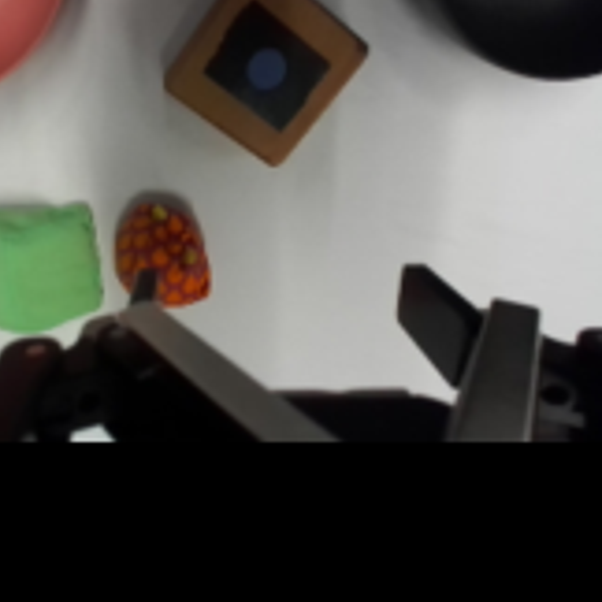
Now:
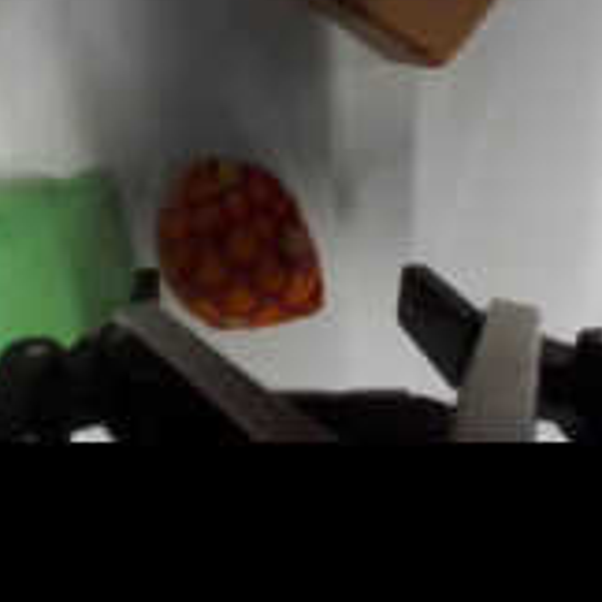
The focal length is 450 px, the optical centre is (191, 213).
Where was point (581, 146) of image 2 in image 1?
[377, 211]
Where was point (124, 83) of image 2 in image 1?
[101, 153]
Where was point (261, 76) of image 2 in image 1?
[185, 155]
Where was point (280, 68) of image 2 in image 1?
[196, 152]
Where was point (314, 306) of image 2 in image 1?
[202, 294]
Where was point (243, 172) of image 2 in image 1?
[167, 213]
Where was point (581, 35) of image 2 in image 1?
[372, 147]
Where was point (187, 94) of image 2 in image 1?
[139, 162]
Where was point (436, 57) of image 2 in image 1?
[273, 162]
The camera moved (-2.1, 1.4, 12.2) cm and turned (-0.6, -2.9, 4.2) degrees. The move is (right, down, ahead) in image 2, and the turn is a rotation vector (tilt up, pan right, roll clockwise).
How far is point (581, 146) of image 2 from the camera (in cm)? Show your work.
Same point in image 1: (377, 211)
Lens distortion: small
Corrected for the turn = (377, 211) rotated by (0.6, 2.9, -4.2) degrees = (403, 191)
Disparity in x = 403 - 581 = -178 px
Pixels from centre = 403 - 191 = 212 px
Depth = (focal length × move right - pixels from centre × move ahead) / disparity = (450 × (-2.1) - 212 × 12.2) / (-178) = (-945 - 2586.4) / (-178) = -3531.4 / (-178) = 19.8 cm
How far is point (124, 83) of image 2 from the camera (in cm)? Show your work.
Same point in image 1: (101, 153)
Lens distortion: small
Corrected for the turn = (101, 153) rotated by (0.6, 2.9, -4.2) degrees = (120, 155)
Disparity in y = 155 - 83 = 72 px
Pixels from centre = 155 - 213 = -58 px
Depth = (focal length × move down - pixels from centre × move ahead) / disparity = (450 × 1.4 - (-58) × 12.2) / 72 = (630 - (-707.6)) / 72 = 1337.6 / 72 = 18.6 cm
